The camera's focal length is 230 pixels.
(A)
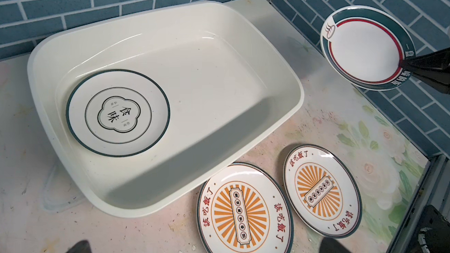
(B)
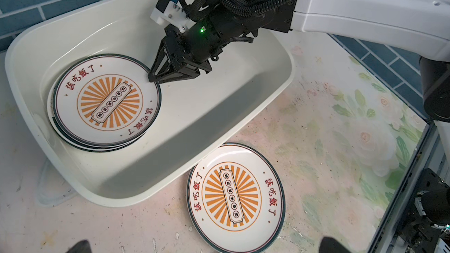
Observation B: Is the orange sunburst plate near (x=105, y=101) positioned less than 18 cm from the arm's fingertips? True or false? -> False.
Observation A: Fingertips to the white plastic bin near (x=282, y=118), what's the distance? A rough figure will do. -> About 38 cm.
